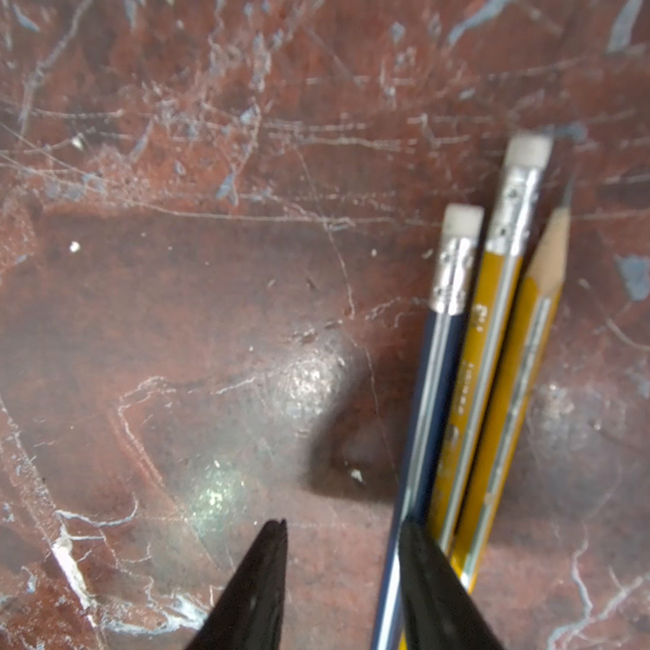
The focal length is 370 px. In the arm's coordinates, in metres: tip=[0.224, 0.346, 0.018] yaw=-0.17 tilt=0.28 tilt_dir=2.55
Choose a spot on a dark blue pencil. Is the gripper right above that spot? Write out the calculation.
Dark blue pencil: pixel (430, 382)
Going straight down, the gripper lands at: (355, 500)
Offset right in the image ~ 0.018 m
Offset up in the image ~ 0.041 m
Image right, in the arm's axes = (cos(yaw), sin(yaw)) = (cos(-0.17), sin(-0.17)) = (0.986, -0.169)
Image up, in the arm's axes = (-sin(yaw), cos(yaw)) = (0.169, 0.986)
Move = offset right * image right + offset up * image up = 0.018 * (0.986, -0.169) + 0.041 * (0.169, 0.986) = (0.025, 0.037) m
Goal = tip + move = (0.224, 0.346) + (0.025, 0.037) = (0.249, 0.383) m
Distance to move = sqrt(0.025**2 + 0.037**2) = 0.045 m
Lined up (within 0.02 m)? 0.045 >= 0.02, so no
